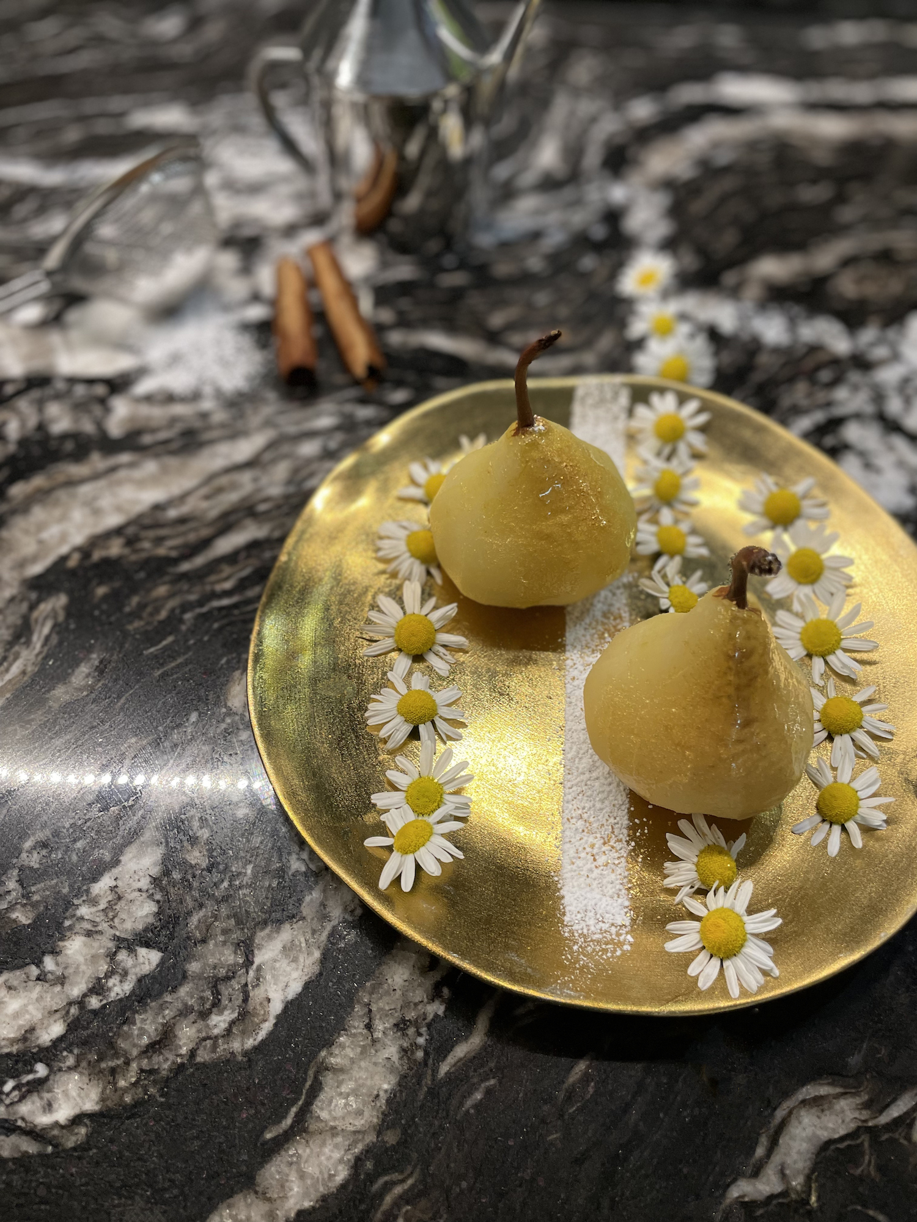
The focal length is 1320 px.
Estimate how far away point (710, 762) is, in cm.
36.4
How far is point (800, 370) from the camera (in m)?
0.542
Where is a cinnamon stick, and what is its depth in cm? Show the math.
Pixel: (346, 318)
Edges: (315, 243), (373, 386)
Size in the image = √((373 − 315)² + (386 − 243)²) = 154 px
True size ≈ 6.3 cm
Distance = focal length × true size / size in the image = 1320 × 6.3 / 154 = 54.0 cm
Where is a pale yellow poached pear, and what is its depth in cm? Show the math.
Pixel: (533, 512)
Edges: (521, 605), (557, 331)
Size in the image = √((557 − 521)² + (605 − 331)²) = 276 px
True size ≈ 8.4 cm
Distance = focal length × true size / size in the image = 1320 × 8.4 / 276 = 40.2 cm
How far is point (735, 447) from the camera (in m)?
0.471
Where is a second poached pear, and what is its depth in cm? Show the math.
Pixel: (700, 711)
Edges: (600, 657), (803, 765)
Size in the image = √((803 − 600)² + (765 − 657)²) = 230 px
True size ≈ 6.4 cm
Distance = focal length × true size / size in the image = 1320 × 6.4 / 230 = 36.7 cm
